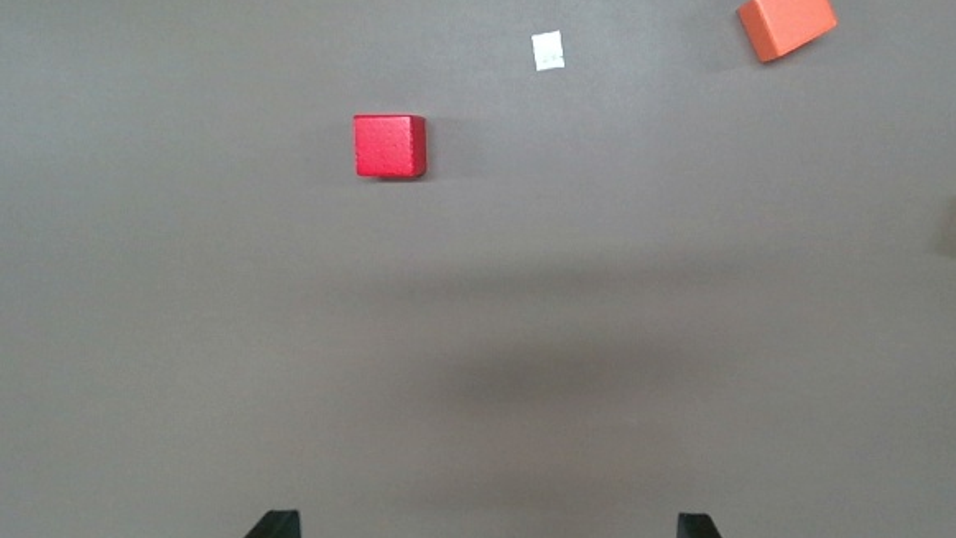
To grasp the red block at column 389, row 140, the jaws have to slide left.
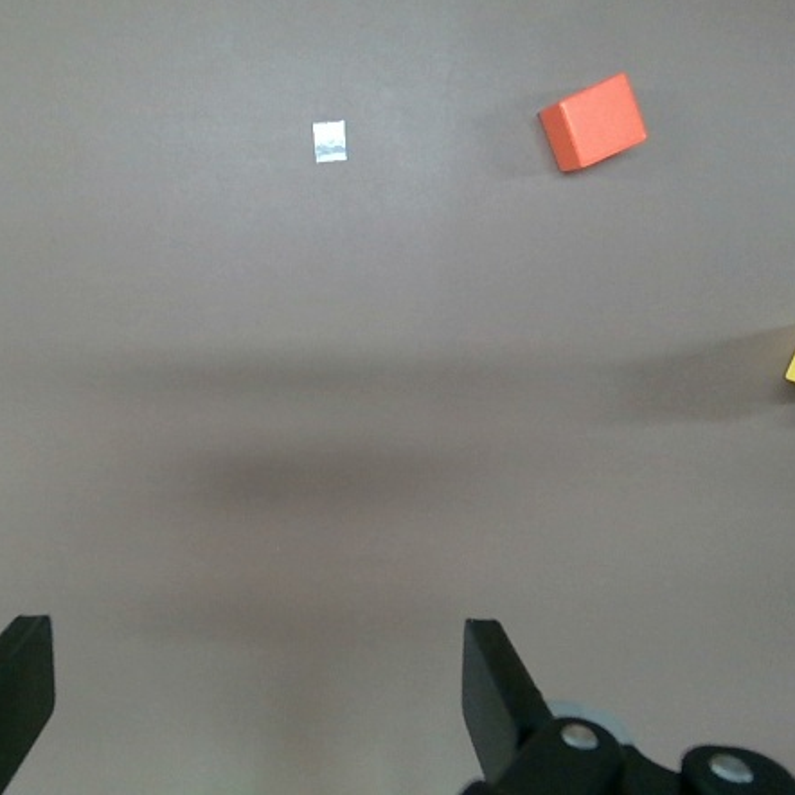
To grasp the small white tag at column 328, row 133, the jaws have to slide right.
